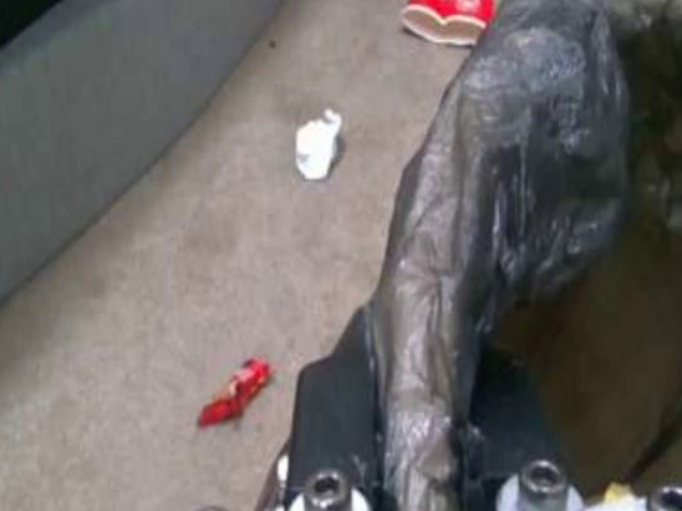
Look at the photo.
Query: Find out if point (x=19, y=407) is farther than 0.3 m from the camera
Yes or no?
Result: yes
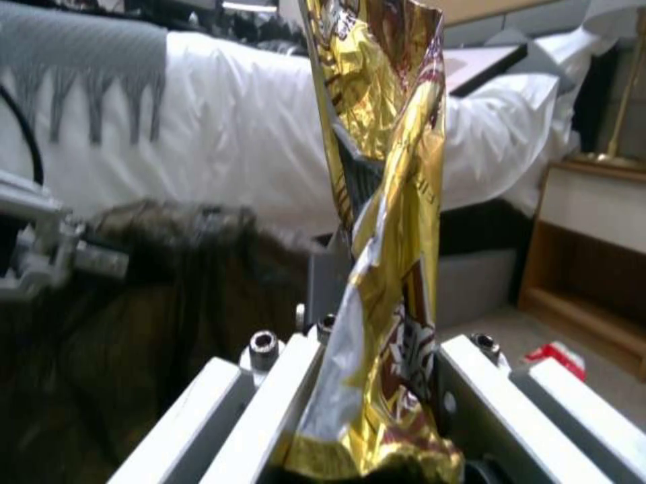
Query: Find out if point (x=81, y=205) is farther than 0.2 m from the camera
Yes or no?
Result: yes
